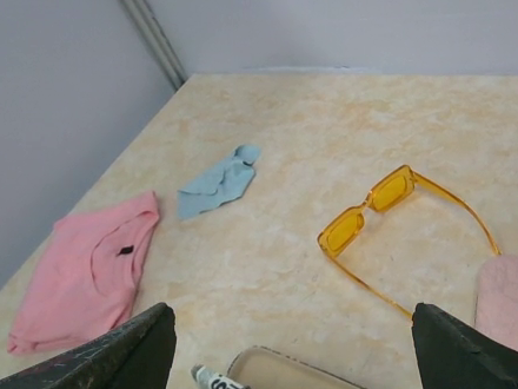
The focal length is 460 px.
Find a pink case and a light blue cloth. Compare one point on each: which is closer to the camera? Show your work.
Pink case: pixel (513, 301), depth ≈ 40.7 cm
Light blue cloth: pixel (223, 183), depth ≈ 69.7 cm
Comparison: 40.7 < 69.7
Closer to the camera: pink case
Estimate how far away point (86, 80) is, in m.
0.830
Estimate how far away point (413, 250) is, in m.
0.520
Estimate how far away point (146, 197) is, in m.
0.708
